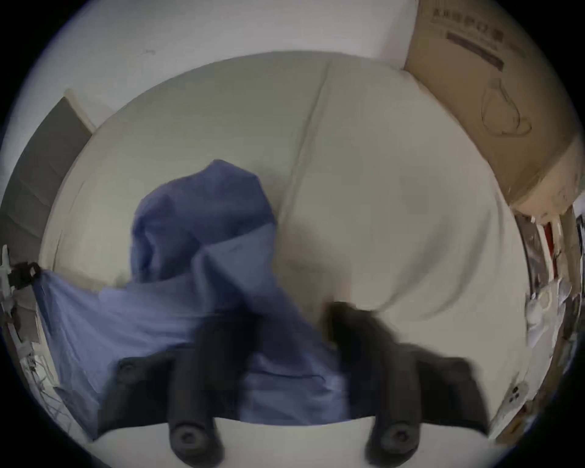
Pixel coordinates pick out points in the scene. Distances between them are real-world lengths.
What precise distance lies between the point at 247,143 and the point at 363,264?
15.5cm

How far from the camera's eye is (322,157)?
0.481 feet

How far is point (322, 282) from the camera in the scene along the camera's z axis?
0.363 feet

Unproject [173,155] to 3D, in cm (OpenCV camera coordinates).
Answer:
(-14.2, -9.4, 16.1)

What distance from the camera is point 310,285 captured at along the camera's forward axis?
4.35 inches

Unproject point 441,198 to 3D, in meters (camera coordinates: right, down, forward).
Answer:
(0.151, -0.036, 0.131)

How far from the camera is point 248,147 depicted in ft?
0.508

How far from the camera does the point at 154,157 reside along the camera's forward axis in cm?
16.5

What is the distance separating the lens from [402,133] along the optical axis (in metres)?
0.164

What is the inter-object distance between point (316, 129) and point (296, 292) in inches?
6.28

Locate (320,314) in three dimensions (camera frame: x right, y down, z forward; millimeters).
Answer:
(18, 52, 103)

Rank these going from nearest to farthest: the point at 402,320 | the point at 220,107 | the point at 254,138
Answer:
the point at 402,320 → the point at 254,138 → the point at 220,107

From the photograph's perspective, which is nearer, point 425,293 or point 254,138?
point 425,293

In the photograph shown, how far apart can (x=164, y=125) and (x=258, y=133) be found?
0.614ft

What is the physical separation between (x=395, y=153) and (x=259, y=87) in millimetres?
231

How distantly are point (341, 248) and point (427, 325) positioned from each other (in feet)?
0.315

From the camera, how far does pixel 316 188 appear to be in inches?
5.32

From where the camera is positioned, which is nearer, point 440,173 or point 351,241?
point 351,241

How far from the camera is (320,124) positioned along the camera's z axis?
16.5 centimetres

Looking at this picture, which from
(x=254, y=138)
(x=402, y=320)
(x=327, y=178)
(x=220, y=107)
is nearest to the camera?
(x=402, y=320)

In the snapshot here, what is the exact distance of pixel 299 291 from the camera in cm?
10.9

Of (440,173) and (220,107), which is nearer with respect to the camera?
(440,173)

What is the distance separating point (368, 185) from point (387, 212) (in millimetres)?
29
